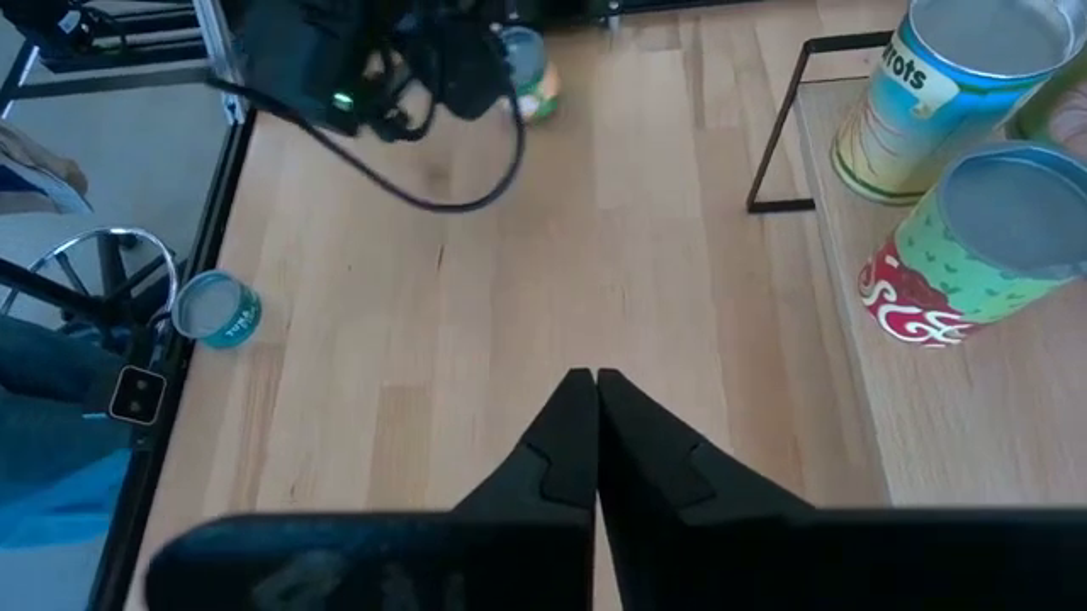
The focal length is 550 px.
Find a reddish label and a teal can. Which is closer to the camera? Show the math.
Reddish label: at (907, 306), depth ≈ 26.2 cm
Teal can: at (216, 308), depth ≈ 48.7 cm
Depths: 26.2 < 48.7
Closer to the camera: reddish label
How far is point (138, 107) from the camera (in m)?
1.852
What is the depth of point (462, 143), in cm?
56.0
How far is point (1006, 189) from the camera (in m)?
0.227
